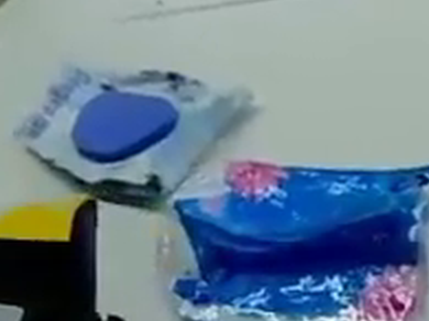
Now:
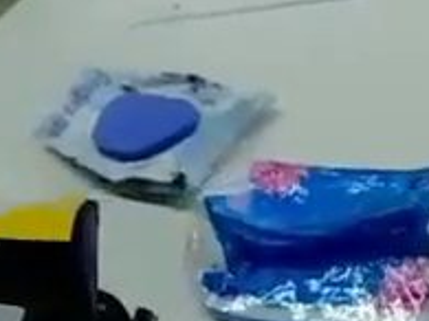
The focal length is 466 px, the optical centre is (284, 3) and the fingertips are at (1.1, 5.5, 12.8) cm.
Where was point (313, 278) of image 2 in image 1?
[290, 286]
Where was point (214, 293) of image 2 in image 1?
[187, 301]
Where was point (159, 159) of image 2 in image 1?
[135, 160]
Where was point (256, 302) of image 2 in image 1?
[230, 311]
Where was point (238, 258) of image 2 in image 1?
[212, 264]
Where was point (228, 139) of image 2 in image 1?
[207, 138]
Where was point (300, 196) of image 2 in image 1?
[277, 199]
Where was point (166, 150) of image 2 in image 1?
[142, 151]
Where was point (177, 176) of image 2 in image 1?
[151, 179]
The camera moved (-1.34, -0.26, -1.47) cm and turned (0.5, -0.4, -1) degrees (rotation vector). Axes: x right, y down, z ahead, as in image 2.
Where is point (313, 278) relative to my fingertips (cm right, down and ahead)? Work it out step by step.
Same point in image 1: (290, 286)
Lens distortion: too large to triangulate
Depth by eye ≈ 20.9 cm
Right of the camera ≈ 1.5 cm
Down from the camera ≈ 14.1 cm
From the fingertips = (right, down, depth) - fingertips = (1.5, 14.1, 20.9) - (1.1, 5.5, 12.8) = (0.4, 8.6, 8.1) cm
Between the fingers? no
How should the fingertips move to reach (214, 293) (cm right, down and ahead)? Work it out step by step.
Same point in image 1: (187, 301)
Lens distortion: too large to triangulate
Depth by eye ≈ 21.4 cm
Right of the camera ≈ -3.8 cm
Down from the camera ≈ 15.6 cm
From the fingertips = (right, down, depth) - fingertips = (-3.8, 15.6, 21.4) - (1.1, 5.5, 12.8) = (-4.9, 10.1, 8.6) cm
Between the fingers? no
